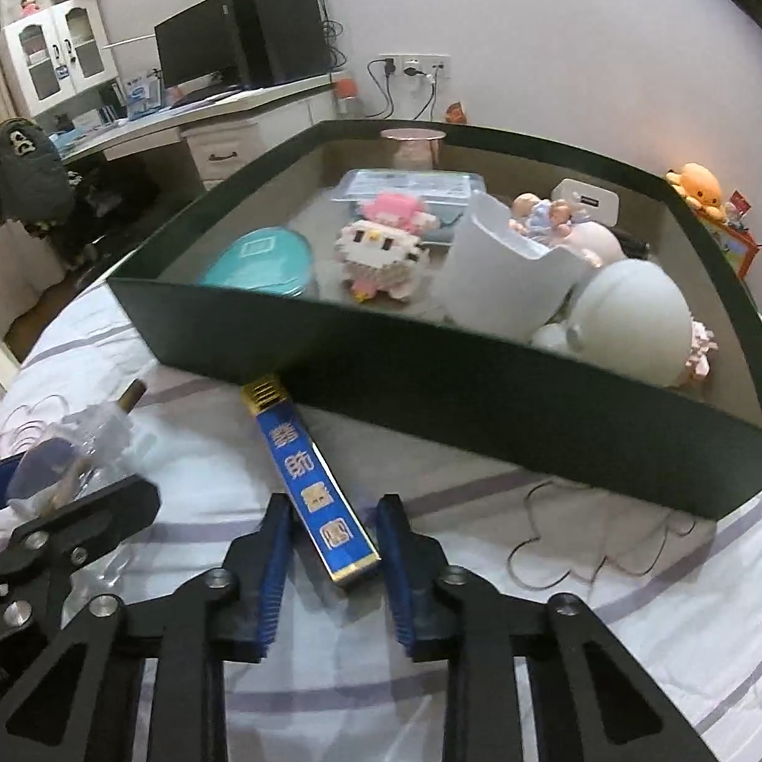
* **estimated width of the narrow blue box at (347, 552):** 14 millimeters
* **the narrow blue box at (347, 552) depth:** 104 millimeters
